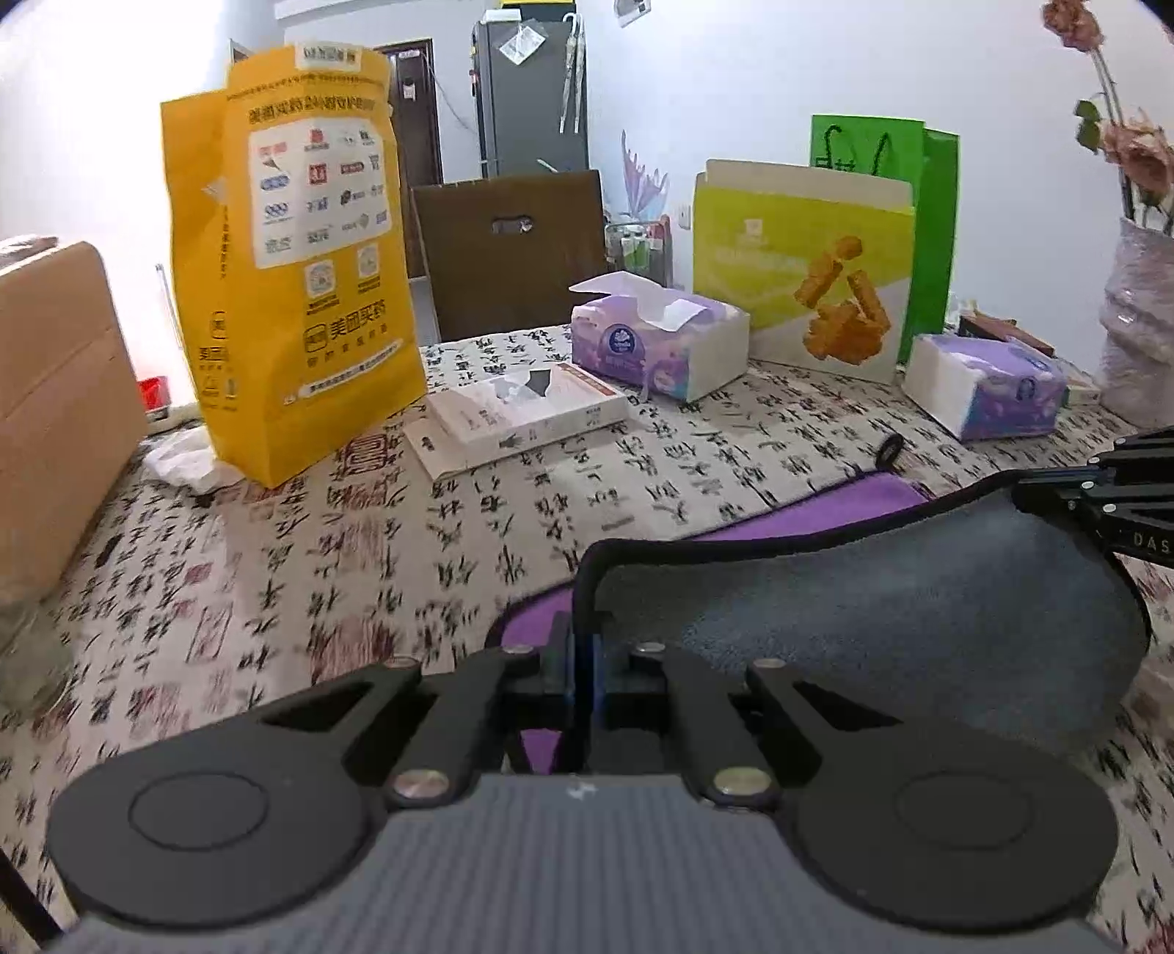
physical length of the tissue box at (682, 346)	0.164 m.
the tissue box at (682, 346) depth	0.411 m.
viewer distance to the yellow bag at (291, 293)	0.305 m.
distance from camera to the green bag at (902, 150)	0.414 m.
